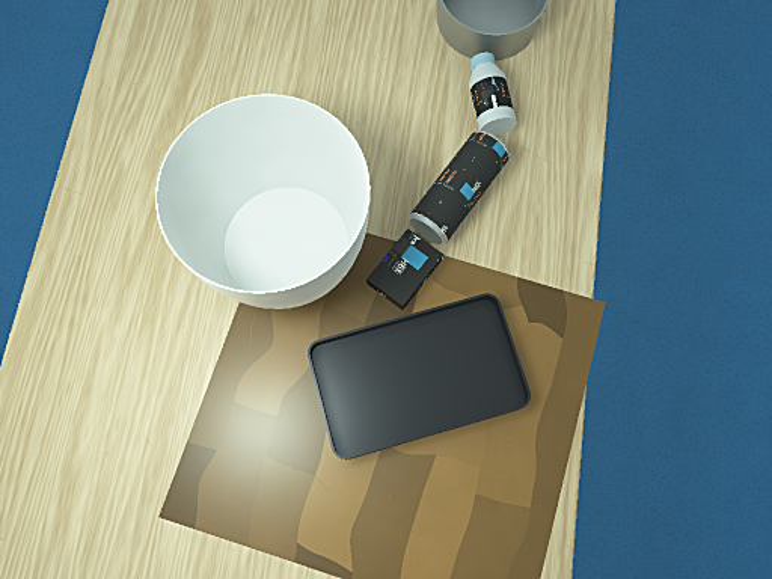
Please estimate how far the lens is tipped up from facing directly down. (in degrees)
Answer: 15
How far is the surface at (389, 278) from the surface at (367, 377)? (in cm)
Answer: 11.4
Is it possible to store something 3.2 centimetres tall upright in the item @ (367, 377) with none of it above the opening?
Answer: No
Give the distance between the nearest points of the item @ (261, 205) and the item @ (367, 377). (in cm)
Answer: 4.1
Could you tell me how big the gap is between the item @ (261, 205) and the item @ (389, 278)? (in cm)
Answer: 2.5
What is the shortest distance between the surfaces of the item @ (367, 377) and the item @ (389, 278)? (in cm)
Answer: 1.0
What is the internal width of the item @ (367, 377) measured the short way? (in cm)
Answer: 12.6
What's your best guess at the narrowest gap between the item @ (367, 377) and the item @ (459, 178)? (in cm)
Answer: 6.8
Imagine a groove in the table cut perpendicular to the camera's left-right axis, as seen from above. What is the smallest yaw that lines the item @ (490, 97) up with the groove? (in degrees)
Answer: 10
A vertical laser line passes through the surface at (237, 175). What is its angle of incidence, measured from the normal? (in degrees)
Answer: 75
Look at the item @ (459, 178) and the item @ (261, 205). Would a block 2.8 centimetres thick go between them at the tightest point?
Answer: Yes
